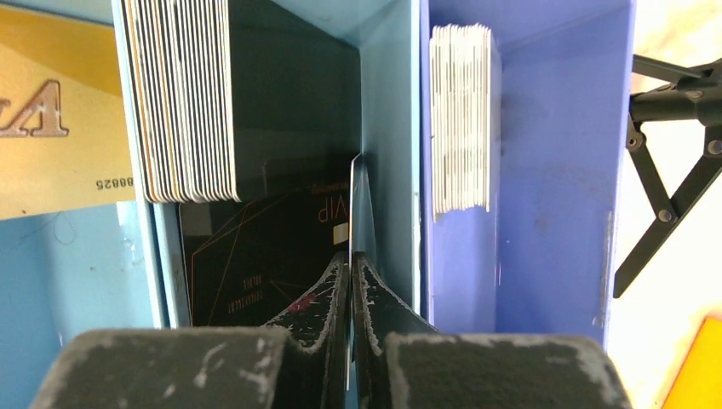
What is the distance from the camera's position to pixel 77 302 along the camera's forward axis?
158mm

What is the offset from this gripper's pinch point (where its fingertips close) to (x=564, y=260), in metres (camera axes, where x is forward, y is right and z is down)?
(0.006, 0.090, 0.002)

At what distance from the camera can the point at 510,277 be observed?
7.56 inches

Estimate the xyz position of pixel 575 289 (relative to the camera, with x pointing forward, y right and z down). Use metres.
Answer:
(0.151, 0.088, 0.034)

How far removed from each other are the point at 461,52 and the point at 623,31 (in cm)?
6.1

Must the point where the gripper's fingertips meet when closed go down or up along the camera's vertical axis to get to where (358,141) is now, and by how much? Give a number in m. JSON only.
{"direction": "up", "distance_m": 0.048}

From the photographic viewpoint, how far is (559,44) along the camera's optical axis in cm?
14.3

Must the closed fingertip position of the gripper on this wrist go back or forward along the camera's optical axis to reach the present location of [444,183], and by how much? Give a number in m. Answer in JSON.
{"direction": "back", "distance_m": 0.038}

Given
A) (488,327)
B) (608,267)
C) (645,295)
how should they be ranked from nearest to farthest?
(608,267), (488,327), (645,295)

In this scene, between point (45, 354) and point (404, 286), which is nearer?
point (404, 286)

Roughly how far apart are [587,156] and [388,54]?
86mm

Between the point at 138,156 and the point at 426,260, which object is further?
the point at 426,260

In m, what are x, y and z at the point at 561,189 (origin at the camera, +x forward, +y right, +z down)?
(0.154, 0.084, -0.007)

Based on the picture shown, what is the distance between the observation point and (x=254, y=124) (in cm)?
10.1

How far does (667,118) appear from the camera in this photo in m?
0.17

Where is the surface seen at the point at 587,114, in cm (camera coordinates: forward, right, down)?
(13.7, 8.5, -3.5)

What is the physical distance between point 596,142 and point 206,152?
0.13 m

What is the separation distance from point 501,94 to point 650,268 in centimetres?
15.5

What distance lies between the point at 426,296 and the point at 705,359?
0.25 meters

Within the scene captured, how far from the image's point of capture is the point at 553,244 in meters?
0.16

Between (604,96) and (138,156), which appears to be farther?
(604,96)

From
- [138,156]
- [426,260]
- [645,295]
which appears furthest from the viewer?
[645,295]

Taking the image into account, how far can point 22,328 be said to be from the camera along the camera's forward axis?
5.32 inches

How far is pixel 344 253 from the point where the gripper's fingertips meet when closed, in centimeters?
1.0

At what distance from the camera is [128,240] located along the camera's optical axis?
15.8cm

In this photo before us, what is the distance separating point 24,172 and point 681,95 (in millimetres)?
248

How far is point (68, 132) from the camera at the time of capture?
4.09 inches
